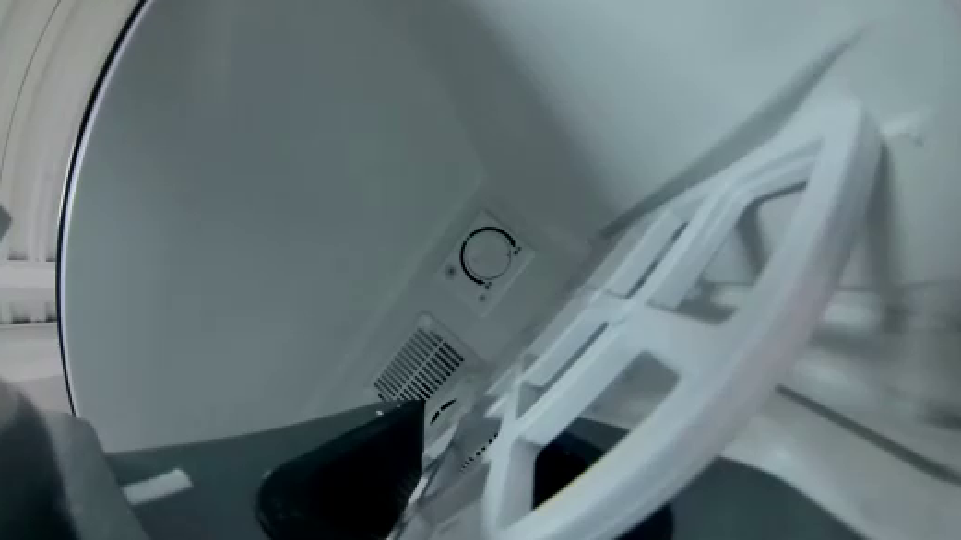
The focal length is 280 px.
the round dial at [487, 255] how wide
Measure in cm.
4.5 centimetres

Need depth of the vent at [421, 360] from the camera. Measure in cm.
22.8 centimetres

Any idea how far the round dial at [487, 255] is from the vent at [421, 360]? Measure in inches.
4.1 inches

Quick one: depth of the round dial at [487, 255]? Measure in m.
0.210 metres

